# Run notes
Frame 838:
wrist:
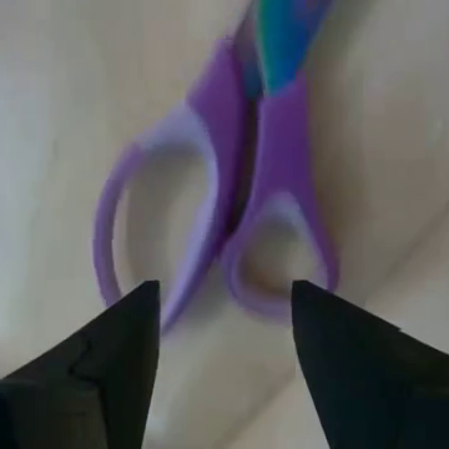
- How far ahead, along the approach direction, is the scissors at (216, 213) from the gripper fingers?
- 16 mm
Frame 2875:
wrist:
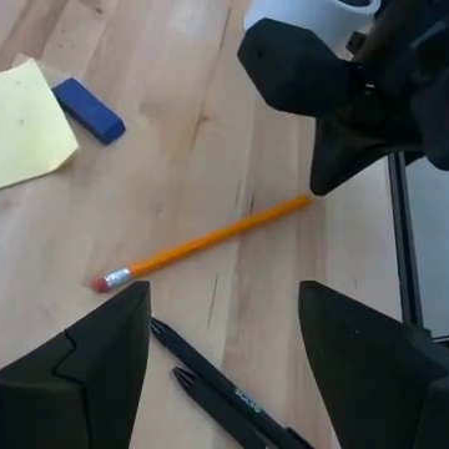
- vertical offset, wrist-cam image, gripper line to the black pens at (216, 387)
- down 102 mm
